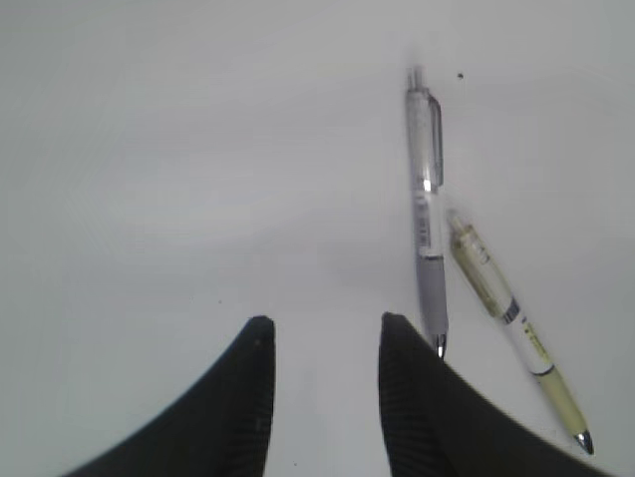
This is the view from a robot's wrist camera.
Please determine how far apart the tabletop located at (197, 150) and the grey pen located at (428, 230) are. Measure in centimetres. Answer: Around 12.1 centimetres, point to point.
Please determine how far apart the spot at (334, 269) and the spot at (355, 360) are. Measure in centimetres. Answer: Around 4.9 centimetres, point to point.
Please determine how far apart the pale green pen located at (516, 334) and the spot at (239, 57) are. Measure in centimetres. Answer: Around 19.5 centimetres, point to point.
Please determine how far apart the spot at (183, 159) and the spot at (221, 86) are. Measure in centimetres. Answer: Around 4.1 centimetres, point to point.
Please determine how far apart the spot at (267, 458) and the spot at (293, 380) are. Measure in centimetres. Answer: Around 4.5 centimetres, point to point.
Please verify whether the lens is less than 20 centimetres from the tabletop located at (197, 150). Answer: No
